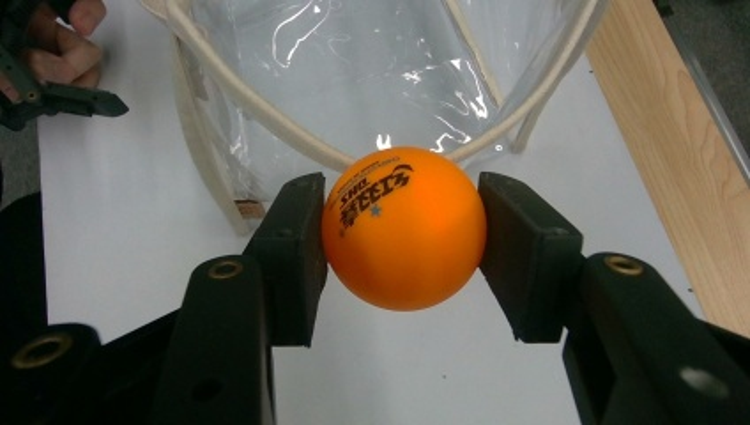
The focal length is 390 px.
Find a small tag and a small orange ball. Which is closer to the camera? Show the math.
Small tag: at (252, 208), depth ~ 27.1 cm
Small orange ball: at (404, 224), depth ~ 8.7 cm
Compare the depths: 8.7 < 27.1
Closer: small orange ball
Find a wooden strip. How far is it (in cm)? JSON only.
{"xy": [690, 176], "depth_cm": 33.4}
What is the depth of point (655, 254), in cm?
30.1
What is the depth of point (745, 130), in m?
1.036
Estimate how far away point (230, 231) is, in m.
0.315
